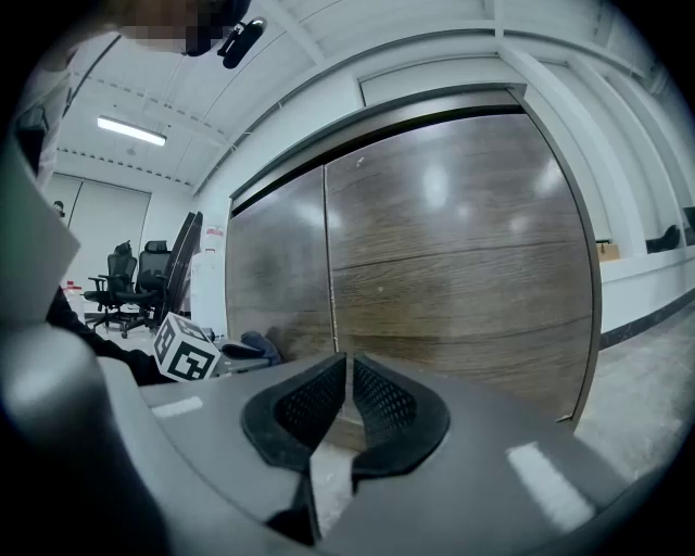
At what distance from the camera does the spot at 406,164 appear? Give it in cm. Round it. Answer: 20 cm
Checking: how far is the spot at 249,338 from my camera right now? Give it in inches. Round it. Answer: 11 in
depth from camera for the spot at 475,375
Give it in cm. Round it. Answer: 15 cm
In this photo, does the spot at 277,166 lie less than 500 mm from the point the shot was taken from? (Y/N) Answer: Y
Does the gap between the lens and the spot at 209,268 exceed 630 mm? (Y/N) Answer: Y
